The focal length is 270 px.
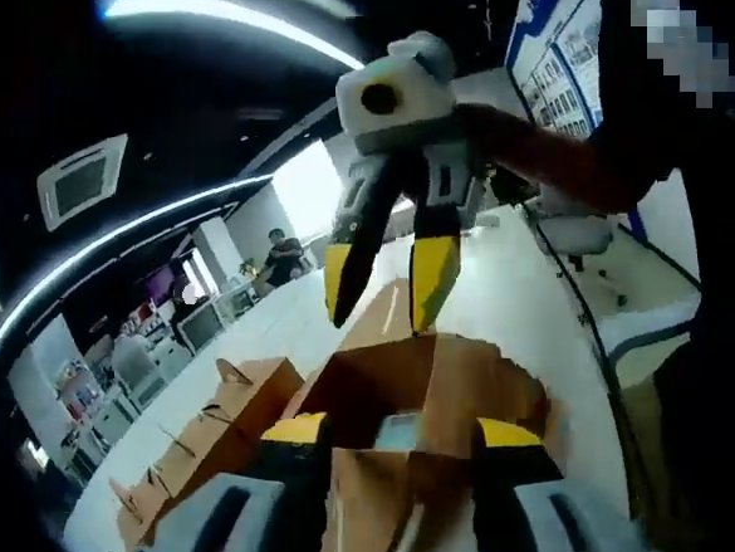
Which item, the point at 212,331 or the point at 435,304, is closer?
the point at 435,304

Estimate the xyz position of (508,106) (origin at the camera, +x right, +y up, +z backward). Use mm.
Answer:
(2008, 2646, -2984)

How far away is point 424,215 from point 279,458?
13.1 centimetres

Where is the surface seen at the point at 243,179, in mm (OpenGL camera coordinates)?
(-2297, 1791, -4244)

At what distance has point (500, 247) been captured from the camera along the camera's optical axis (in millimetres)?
494

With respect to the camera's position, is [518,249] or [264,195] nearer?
[518,249]

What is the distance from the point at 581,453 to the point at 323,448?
0.166 m

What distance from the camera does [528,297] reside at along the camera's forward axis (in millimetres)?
299

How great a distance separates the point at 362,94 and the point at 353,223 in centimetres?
8.6

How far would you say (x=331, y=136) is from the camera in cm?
410.9

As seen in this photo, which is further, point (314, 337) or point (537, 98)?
point (537, 98)

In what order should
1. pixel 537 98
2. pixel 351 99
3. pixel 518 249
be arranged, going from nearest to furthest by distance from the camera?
pixel 351 99 → pixel 518 249 → pixel 537 98

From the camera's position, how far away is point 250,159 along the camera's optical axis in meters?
3.871

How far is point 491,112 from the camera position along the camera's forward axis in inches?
7.89

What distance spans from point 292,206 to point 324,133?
1.498 m

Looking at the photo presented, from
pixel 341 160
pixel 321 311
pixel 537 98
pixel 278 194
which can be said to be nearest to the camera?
pixel 321 311

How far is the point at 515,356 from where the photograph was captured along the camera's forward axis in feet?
0.727

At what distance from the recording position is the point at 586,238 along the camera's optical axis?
1.010 metres

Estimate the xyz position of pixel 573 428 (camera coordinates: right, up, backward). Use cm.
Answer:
(14.5, -10.6, -12.2)

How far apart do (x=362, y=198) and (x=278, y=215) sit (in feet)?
17.135

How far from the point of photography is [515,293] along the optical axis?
1.050ft

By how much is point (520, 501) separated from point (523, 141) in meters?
0.278

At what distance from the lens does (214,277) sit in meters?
5.208
